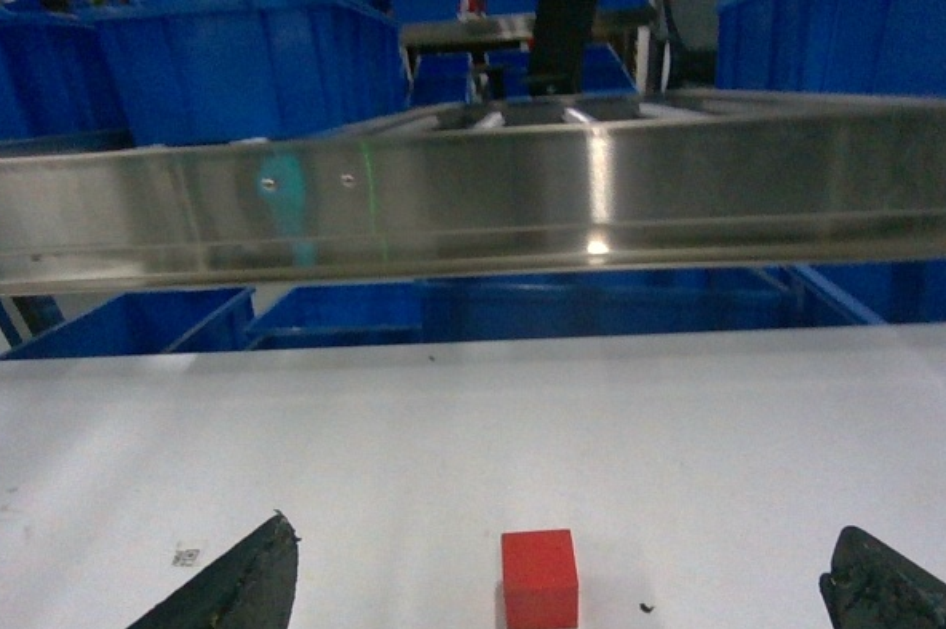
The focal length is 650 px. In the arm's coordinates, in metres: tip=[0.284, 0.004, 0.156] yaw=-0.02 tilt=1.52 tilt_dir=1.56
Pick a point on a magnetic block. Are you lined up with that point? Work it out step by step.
Magnetic block: pixel (539, 578)
Where the gripper would land if lowered vertically: below the image
Error right in the image ~ -0.006 m
Error up in the image ~ 0.132 m
Image right, in the arm's axes = (cos(yaw), sin(yaw)) = (cos(-0.02), sin(-0.02)) = (1.000, -0.020)
Image up, in the arm's axes = (-sin(yaw), cos(yaw)) = (0.020, 1.000)
Move = error right * image right + error up * image up = -0.006 * (1.000, -0.020) + 0.132 * (0.020, 1.000) = (-0.003, 0.132) m
Target = tip + move = (0.284, 0.004) + (-0.003, 0.132) = (0.281, 0.136) m
Distance to move = sqrt((-0.003)**2 + 0.132**2) = 0.132 m
Lined up (within 0.02 m)? 0.132 >= 0.02, so no
